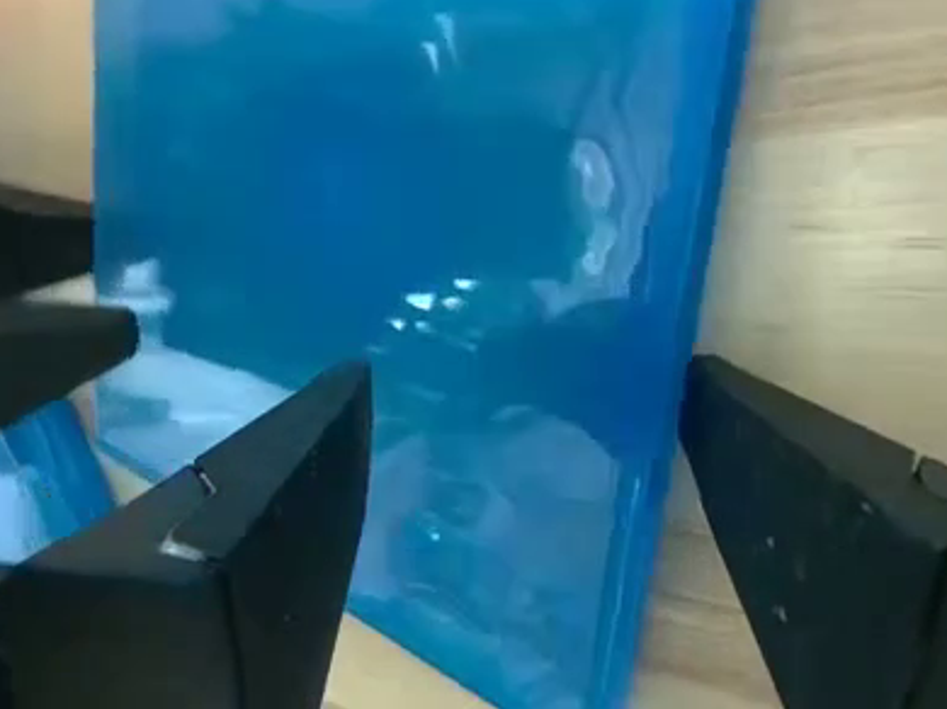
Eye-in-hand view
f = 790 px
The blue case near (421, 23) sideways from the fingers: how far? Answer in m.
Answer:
0.019 metres left
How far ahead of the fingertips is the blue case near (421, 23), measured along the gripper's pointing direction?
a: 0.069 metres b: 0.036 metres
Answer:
b
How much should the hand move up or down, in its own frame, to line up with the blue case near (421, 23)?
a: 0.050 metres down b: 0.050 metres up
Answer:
b
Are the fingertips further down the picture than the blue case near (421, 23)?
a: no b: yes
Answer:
b
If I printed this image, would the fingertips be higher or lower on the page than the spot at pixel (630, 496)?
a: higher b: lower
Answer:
a
